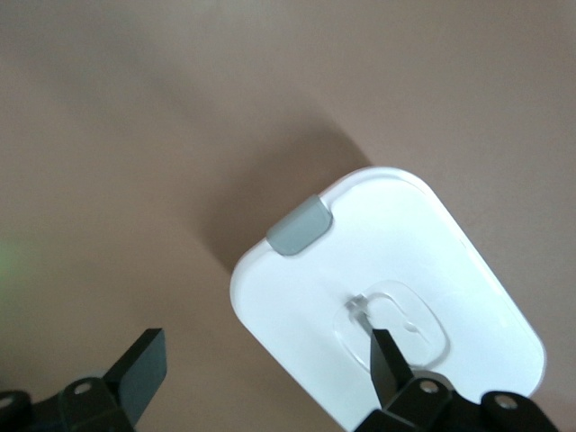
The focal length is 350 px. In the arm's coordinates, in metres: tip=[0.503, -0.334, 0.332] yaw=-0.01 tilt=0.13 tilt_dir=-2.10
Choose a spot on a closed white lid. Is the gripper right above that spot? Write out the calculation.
Closed white lid: at (395, 270)
Going straight down, the gripper lands at: (292, 245)
Error right in the image ~ 0.103 m
Error up in the image ~ -0.030 m
Image right, in the arm's axes = (cos(yaw), sin(yaw)) = (cos(-0.01), sin(-0.01)) = (1.000, -0.010)
Image up, in the arm's axes = (-sin(yaw), cos(yaw)) = (0.010, 1.000)
Move = error right * image right + error up * image up = 0.103 * (1.000, -0.010) + (-0.030) * (0.010, 1.000) = (0.103, -0.031) m
Target = tip + move = (0.503, -0.334) + (0.103, -0.031) = (0.606, -0.365) m
Distance to move = sqrt(0.103**2 + (-0.031)**2) = 0.108 m
Lined up (within 0.02 m)? 0.108 >= 0.02, so no
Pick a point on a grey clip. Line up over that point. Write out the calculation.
Grey clip: at (300, 226)
Going straight down, the gripper lands at: (292, 245)
Error right in the image ~ 0.008 m
Error up in the image ~ 0.019 m
Image right, in the arm's axes = (cos(yaw), sin(yaw)) = (cos(-0.01), sin(-0.01)) = (1.000, -0.010)
Image up, in the arm's axes = (-sin(yaw), cos(yaw)) = (0.010, 1.000)
Move = error right * image right + error up * image up = 0.008 * (1.000, -0.010) + 0.019 * (0.010, 1.000) = (0.008, 0.019) m
Target = tip + move = (0.503, -0.334) + (0.008, 0.019) = (0.511, -0.315) m
Distance to move = sqrt(0.008**2 + 0.019**2) = 0.021 m
Lined up to begin with (within 0.02 m)? 0.021 >= 0.02, so no
